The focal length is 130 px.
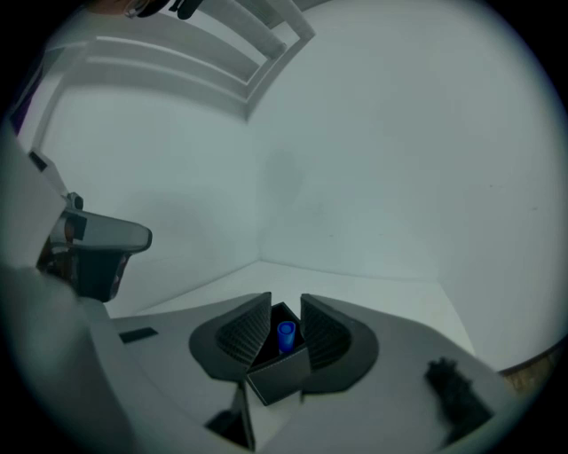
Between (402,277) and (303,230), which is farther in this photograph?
(303,230)

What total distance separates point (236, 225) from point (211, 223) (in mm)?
128

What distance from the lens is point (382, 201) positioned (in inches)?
14.31

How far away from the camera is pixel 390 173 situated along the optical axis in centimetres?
33.4

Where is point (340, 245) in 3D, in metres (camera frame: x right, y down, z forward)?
(0.204, 0.071, 0.468)

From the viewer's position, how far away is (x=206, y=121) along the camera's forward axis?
1.582 ft

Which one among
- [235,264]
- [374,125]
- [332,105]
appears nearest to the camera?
[374,125]

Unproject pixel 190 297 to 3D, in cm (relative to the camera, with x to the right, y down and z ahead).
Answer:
(-35.1, 26.8, 40.4)

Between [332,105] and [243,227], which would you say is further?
[243,227]

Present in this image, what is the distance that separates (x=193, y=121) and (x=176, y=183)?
30.7 cm

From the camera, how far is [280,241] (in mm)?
635

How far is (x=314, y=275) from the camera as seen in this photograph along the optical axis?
0.491 m

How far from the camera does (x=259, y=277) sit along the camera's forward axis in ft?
1.747

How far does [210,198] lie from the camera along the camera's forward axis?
1.762 feet

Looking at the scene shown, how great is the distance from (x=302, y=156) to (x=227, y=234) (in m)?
0.480

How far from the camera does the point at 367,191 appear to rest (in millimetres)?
387

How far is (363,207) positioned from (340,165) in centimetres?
16.7

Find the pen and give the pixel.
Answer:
(285,333)
